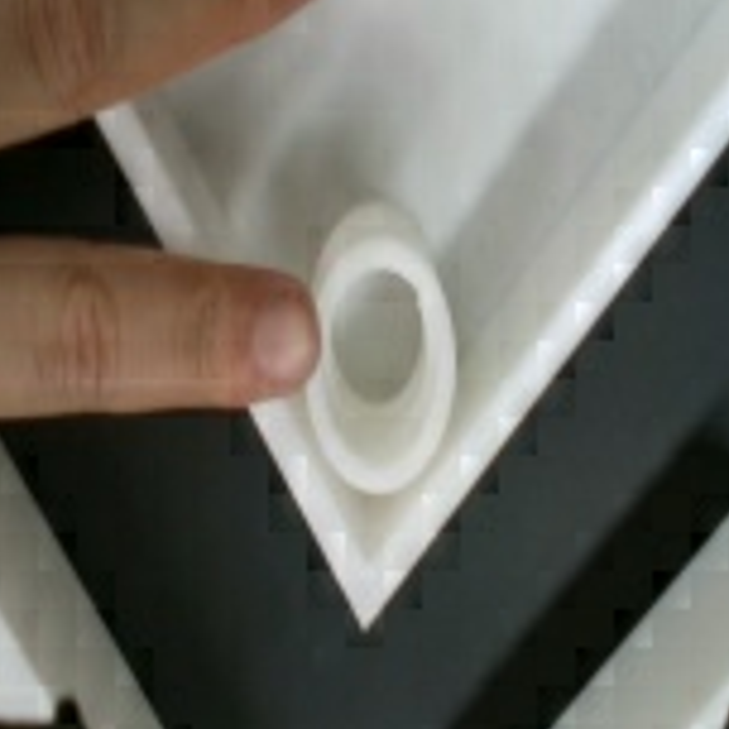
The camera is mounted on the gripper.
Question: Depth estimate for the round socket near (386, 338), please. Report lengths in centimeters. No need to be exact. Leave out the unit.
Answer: 19

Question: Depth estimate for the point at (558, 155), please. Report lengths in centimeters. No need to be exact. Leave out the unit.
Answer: 18

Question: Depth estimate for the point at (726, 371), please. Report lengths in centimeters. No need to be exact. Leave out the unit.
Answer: 20

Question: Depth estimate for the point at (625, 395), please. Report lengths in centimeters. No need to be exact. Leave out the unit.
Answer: 20

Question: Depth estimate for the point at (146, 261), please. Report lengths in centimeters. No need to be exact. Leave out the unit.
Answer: 14

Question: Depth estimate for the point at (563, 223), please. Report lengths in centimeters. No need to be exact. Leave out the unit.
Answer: 19

